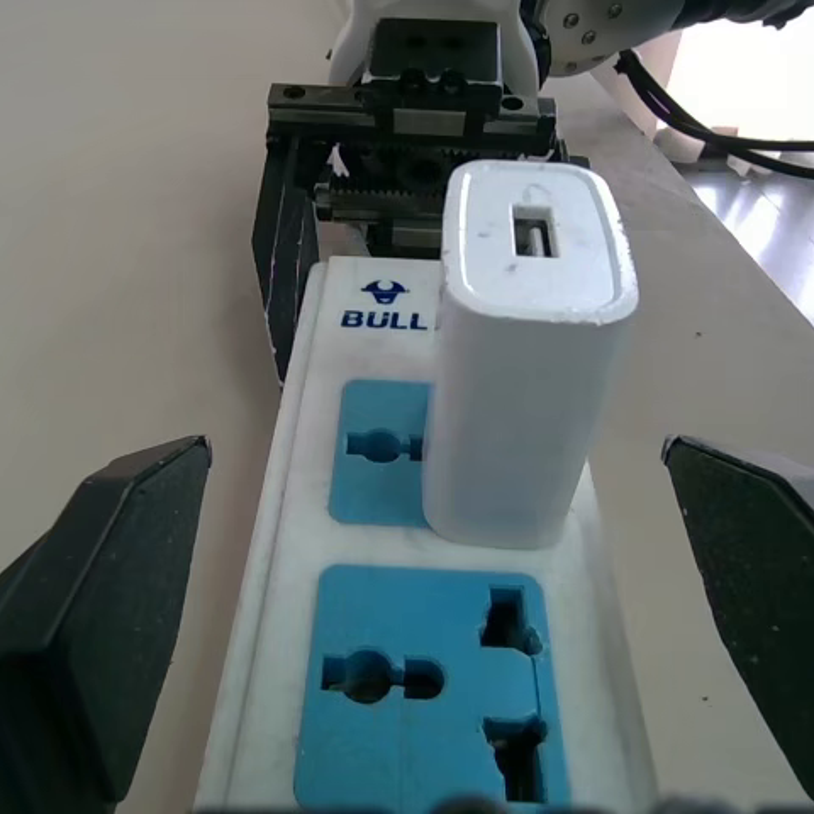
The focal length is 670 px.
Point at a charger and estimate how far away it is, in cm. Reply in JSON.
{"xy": [524, 340], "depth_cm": 8.3}
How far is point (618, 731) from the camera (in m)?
0.09
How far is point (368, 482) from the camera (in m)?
0.11
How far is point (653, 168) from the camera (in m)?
0.27
